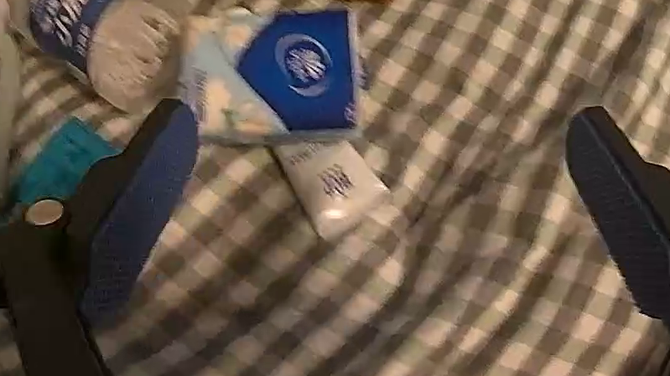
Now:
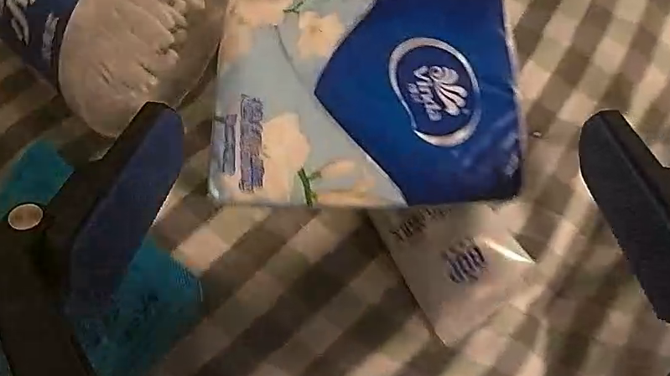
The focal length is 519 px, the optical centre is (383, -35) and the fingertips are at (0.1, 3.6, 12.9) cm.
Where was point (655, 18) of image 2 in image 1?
[487, 28]
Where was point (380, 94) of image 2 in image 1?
[272, 67]
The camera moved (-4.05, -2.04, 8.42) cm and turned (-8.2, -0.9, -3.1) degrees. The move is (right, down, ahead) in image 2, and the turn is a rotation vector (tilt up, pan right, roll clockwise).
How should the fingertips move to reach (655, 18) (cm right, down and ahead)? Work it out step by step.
In image 1: (487, 28)
Lens distortion: too large to triangulate
Depth: about 16.1 cm
Right of the camera: about 9.4 cm
Down from the camera: about 1.8 cm
From the fingertips = (right, down, depth) - fingertips = (9.4, 1.8, 16.1) - (0.1, 3.6, 12.9) = (9.3, -1.8, 3.2) cm
Between the fingers? no
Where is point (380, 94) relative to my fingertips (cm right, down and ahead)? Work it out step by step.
In image 1: (272, 67)
Lens distortion: small
Without the rotation = (272, 67) rotated by (8.2, 0.9, 3.1) degrees = (279, -14)
Shift in y = -14 - 94 = -108 px
Pixels from centre = -14 - (-35) = 21 px
Depth = (focal length * move down - pixels from centre * move ahead) / shift = (519 * (-2.04) - 21 * 8.42) / (-108) = (-1058.76 - 176.82) / (-108) = -1235.58 / (-108) = 11.4 cm
Right of the camera = (x - centre x) * depth / focal length = (380 - 383) * 11.4 / 519 = -0.1 cm
Down from the camera = (y - centre y) * depth / focal length = (94 - (-35)) * 11.4 / 519 = 2.8 cm
From the fingertips = (right, down, depth) - fingertips = (-0.1, 2.8, 11.4) - (0.1, 3.6, 12.9) = (-0.2, -0.8, -1.5) cm
Between the fingers? maybe
